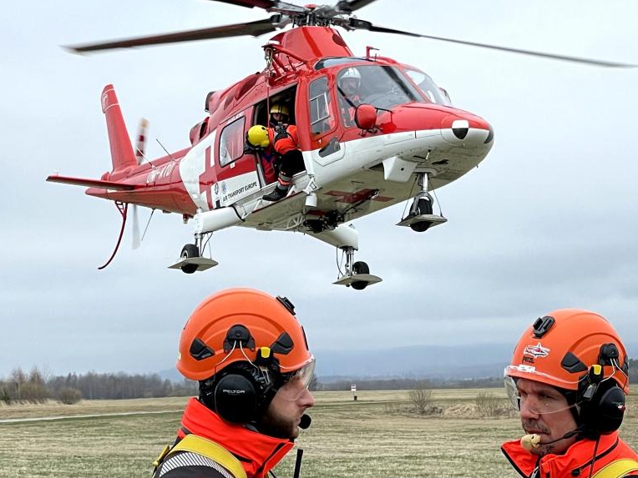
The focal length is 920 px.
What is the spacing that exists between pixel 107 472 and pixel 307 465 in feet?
13.9

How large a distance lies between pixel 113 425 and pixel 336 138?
22.6 m

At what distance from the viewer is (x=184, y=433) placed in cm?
333

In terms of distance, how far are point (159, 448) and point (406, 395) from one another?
4938 cm

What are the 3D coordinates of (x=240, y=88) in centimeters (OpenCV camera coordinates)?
(-153, -291, 1792)

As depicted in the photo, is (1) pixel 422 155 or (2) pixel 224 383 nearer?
(2) pixel 224 383

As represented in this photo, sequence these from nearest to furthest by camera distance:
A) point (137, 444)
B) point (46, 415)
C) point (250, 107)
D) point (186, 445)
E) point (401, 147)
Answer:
point (186, 445) → point (401, 147) → point (250, 107) → point (137, 444) → point (46, 415)

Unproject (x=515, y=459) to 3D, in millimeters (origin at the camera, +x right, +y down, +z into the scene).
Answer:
(896, 1004, 4191)

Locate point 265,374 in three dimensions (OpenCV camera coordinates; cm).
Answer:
(-20, 50, 342)

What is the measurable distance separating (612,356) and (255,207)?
12739 millimetres

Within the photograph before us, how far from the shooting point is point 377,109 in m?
14.9

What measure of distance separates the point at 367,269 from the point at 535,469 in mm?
13300

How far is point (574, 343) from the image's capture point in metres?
4.16

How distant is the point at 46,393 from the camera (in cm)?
6771

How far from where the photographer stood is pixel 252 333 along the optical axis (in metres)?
3.47

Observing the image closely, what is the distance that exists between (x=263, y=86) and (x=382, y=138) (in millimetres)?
3537

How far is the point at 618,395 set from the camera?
3.97 m

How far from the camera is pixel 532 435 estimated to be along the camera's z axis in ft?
13.5

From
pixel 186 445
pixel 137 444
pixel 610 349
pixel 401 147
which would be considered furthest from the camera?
pixel 137 444

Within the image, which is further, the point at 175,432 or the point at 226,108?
the point at 175,432

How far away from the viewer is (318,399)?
234 ft

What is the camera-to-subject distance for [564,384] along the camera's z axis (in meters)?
4.14

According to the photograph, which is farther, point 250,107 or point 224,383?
point 250,107
